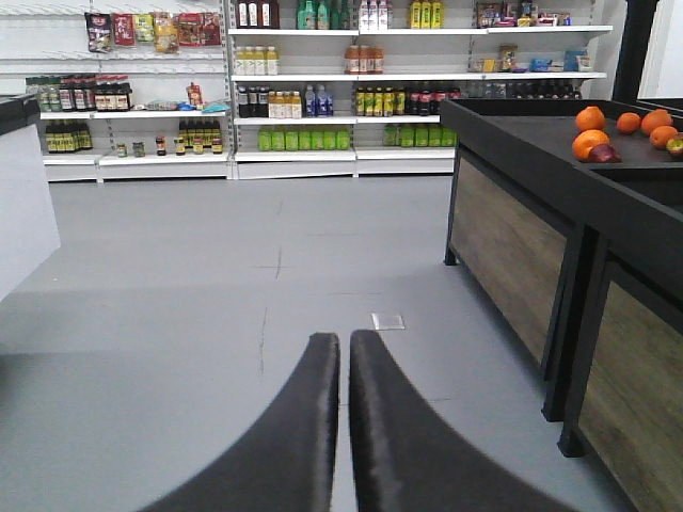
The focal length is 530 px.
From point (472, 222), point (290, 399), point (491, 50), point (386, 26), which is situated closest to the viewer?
point (290, 399)

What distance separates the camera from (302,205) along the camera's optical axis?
3.411m

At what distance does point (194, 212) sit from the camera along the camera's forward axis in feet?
10.769

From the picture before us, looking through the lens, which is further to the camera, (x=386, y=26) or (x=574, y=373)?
(x=386, y=26)

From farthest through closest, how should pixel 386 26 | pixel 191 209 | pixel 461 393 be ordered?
pixel 386 26 → pixel 191 209 → pixel 461 393

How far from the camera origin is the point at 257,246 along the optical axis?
2.768 m

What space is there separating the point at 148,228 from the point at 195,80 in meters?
1.571

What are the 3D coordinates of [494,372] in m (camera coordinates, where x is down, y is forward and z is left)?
(0.439, 1.734, -0.507)

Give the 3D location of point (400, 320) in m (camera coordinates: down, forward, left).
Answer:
(0.319, 2.057, -0.239)

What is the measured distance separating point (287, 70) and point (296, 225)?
5.381 ft

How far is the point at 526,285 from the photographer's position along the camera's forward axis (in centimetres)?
164.0

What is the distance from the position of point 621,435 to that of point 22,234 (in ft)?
5.571

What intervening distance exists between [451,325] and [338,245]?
0.931m

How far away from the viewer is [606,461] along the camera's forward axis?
1189 mm

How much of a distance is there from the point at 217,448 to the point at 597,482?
97.1 cm

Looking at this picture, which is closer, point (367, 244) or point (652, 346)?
point (652, 346)

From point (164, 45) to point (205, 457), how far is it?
3361 mm

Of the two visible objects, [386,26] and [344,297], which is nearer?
[344,297]

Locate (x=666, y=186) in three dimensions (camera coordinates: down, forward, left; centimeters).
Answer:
(-11.6, 117.2, -72.0)

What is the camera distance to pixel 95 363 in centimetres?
180.2

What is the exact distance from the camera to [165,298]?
2.241 meters

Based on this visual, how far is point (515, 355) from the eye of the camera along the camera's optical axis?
1.822m

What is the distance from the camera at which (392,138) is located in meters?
4.223
